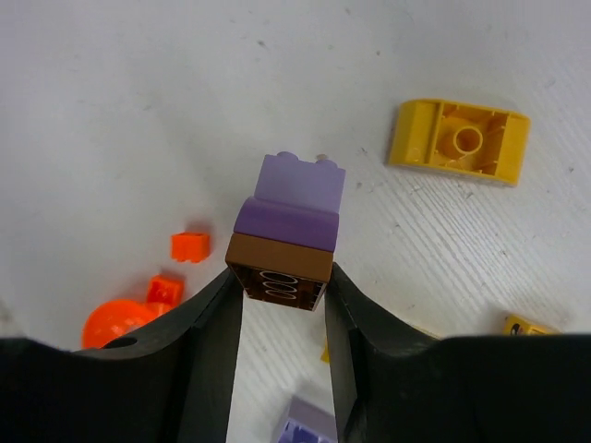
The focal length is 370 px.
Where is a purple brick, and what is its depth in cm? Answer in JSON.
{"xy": [302, 226], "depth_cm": 11.7}
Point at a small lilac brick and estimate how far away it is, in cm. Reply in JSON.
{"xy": [294, 182], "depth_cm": 13.7}
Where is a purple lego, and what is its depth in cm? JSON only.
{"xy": [307, 424], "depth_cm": 18.7}
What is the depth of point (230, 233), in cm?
20.3
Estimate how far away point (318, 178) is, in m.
0.138
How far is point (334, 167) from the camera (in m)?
0.141
